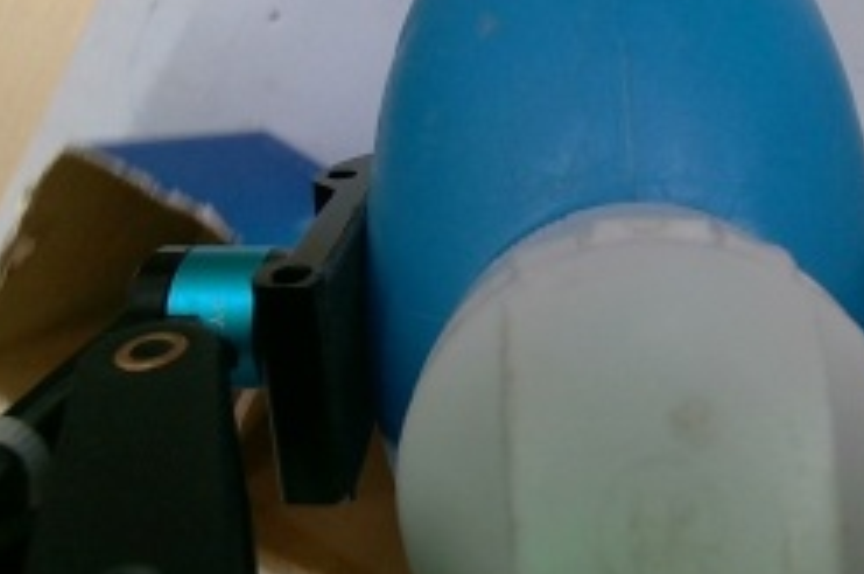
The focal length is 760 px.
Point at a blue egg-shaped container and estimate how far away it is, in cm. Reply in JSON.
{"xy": [620, 75], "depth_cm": 8.2}
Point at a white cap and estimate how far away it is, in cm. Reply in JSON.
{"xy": [662, 463], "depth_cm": 5.4}
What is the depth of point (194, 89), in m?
0.424
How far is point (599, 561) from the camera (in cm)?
5.2
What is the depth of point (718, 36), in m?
0.086
